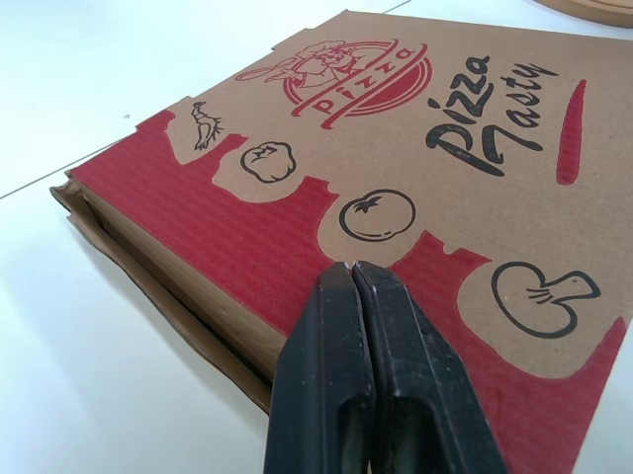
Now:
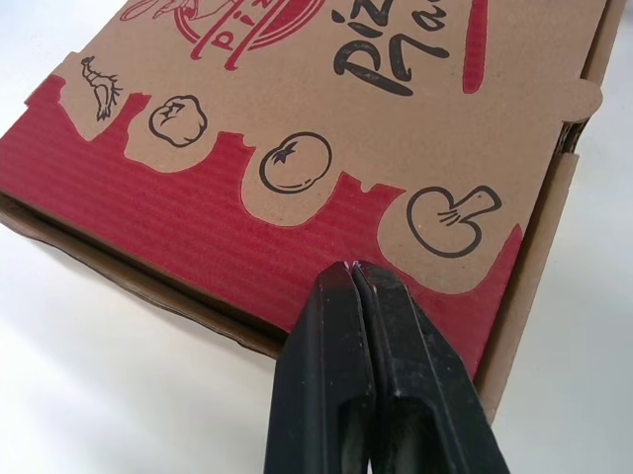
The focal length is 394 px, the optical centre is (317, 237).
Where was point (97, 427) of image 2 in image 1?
[84, 454]
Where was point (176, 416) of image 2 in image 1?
[169, 461]
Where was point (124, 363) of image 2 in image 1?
[129, 393]
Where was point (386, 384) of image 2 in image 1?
on the gripper
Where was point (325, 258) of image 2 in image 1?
hidden
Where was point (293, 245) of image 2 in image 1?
hidden
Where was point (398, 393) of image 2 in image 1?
on the gripper
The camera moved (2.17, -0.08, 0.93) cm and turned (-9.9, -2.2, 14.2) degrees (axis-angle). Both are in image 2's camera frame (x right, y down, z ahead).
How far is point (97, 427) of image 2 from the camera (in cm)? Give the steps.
In image 1: (84, 454)
Lens distortion: small
Without the rotation = (84, 454) rotated by (9.9, 2.2, -14.2) degrees = (168, 412)
Shift in x = 168 − 97 = 71 px
Pixels from centre = 168 − 317 = -149 px
Depth = (focal length × move right − pixels from centre × move ahead) / shift = (394 × 2.17 − (-149) × 0.93) / 71 = (854.98 − (-138.57)) / 71 = 993.55 / 71 = 14.0 cm
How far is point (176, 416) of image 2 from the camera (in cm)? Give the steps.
In image 1: (169, 461)
Lens distortion: small
Without the rotation = (169, 461) rotated by (9.9, 2.2, -14.2) degrees = (243, 401)
Shift in x = 243 − 176 = 67 px
Pixels from centre = 243 − 317 = -74 px
Depth = (focal length × move right − pixels from centre × move ahead) / shift = (394 × 2.17 − (-74) × 0.93) / 67 = (854.98 − (-68.82)) / 67 = 923.8 / 67 = 13.8 cm
